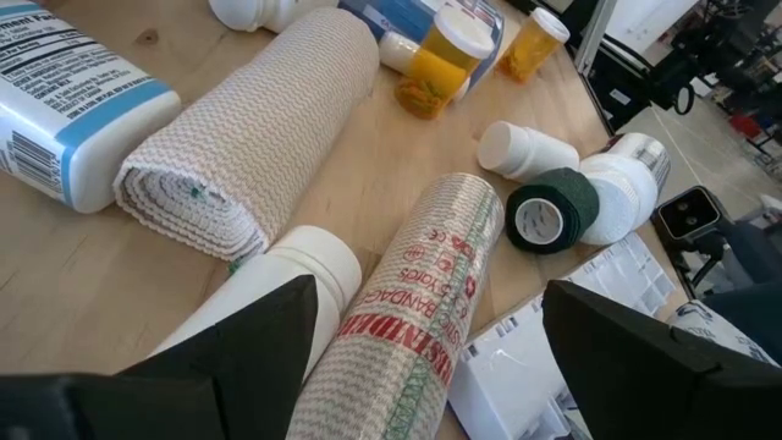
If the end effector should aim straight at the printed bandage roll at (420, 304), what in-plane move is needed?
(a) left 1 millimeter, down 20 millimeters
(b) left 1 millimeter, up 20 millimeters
(a) left 1 millimeter, down 20 millimeters
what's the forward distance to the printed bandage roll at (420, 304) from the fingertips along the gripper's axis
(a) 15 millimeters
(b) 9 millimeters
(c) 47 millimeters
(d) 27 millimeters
(d) 27 millimeters
